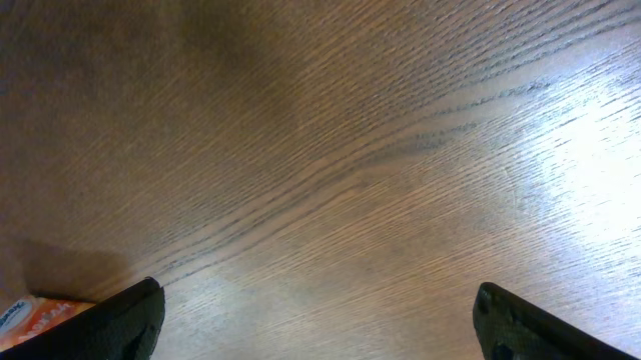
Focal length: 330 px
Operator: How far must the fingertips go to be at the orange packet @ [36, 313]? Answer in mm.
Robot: 269 mm
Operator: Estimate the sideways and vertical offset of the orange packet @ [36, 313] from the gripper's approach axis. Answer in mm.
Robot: 214 mm left and 124 mm down
